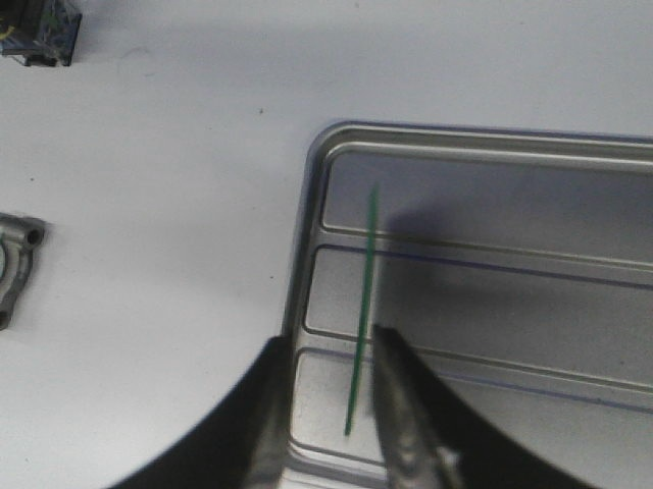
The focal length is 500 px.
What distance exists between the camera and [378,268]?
8.37 inches

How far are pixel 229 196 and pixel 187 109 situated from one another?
5.3 centimetres

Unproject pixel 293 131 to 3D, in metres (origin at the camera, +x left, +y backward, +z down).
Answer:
(0.014, -0.239, -0.048)

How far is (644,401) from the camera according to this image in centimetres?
18.3

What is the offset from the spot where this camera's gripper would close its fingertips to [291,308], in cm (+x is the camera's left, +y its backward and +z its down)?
(1.7, -9.8, 0.0)

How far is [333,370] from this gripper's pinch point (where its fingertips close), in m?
0.093

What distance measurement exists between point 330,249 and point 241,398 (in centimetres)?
13.6

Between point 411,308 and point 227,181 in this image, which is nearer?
point 411,308

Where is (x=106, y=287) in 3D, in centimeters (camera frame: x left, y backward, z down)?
(10.2, -23.8, 2.6)

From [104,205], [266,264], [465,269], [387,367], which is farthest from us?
[104,205]

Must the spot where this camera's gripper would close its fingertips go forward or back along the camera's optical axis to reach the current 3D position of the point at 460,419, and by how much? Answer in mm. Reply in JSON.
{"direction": "back", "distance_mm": 39}

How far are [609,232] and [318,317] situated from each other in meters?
0.120

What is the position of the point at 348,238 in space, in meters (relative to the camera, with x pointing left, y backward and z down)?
(-0.011, -0.218, 0.003)

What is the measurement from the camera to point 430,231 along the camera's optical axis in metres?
0.212

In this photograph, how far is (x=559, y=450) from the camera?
0.184m

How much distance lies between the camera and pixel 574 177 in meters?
0.205

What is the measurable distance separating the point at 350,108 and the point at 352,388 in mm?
126

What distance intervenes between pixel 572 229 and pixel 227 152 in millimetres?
156

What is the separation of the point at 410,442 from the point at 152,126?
220 millimetres

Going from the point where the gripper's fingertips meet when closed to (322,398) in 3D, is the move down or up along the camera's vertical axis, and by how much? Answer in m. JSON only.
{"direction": "down", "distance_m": 0.036}

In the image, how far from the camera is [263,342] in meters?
0.218

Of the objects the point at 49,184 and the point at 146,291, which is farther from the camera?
the point at 49,184

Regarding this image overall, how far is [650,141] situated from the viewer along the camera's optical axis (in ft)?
0.646

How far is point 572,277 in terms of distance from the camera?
0.647 feet

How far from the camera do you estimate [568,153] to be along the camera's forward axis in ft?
0.679

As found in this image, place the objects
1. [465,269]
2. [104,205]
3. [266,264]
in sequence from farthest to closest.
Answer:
1. [104,205]
2. [266,264]
3. [465,269]

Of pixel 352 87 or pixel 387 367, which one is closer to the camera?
pixel 387 367
